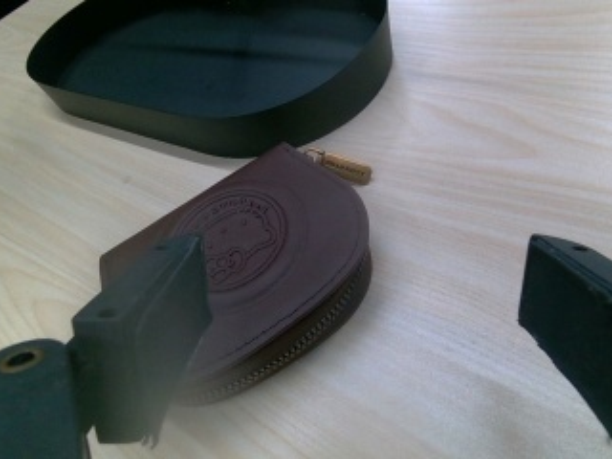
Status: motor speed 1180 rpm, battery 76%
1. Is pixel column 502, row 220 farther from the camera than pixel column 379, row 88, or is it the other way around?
pixel column 379, row 88
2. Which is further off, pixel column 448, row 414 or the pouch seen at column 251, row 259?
the pouch seen at column 251, row 259
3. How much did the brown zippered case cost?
I can't tell the price from the photo.
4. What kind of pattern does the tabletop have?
A pale wood grain
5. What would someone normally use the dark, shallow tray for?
Holding or organizing small items
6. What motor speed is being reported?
1180 rpm
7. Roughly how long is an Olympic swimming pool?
An Olympic swimming pool is 50 meters long.
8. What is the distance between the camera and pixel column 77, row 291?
21.1 cm
